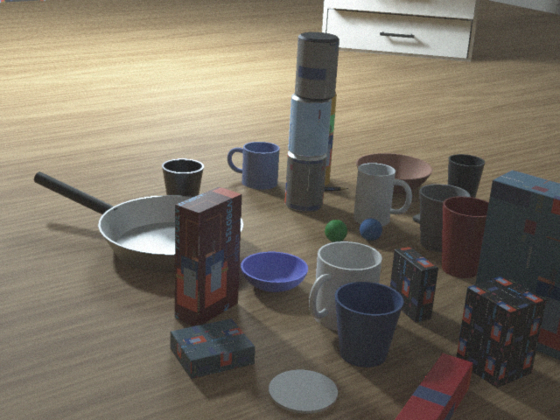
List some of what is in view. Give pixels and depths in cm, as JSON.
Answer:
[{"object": "cup", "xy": [463, 234], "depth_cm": 130.2}, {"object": "mug", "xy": [377, 193], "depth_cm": 148.7}]

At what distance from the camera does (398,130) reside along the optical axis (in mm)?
2074

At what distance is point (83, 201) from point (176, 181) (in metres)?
0.172

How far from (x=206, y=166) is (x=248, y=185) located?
0.472ft

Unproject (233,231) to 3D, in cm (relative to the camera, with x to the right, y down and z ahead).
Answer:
(-6.6, 3.0, 116.2)

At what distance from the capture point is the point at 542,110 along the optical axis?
2.325m

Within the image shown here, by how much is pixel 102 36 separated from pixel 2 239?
1.711m

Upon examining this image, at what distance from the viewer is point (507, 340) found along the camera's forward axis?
3.382ft

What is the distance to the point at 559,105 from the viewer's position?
238.8 cm

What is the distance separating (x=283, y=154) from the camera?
6.104 ft

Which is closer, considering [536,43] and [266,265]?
[266,265]

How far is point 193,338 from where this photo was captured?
1078 mm

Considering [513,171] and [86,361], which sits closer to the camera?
[86,361]

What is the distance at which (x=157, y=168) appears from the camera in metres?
1.735

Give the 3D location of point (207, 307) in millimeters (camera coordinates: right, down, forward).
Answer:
(-102, 138, 1162)

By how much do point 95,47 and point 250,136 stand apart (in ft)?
3.429

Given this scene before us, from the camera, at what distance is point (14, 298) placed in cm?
120.3

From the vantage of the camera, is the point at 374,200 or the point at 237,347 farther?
the point at 374,200
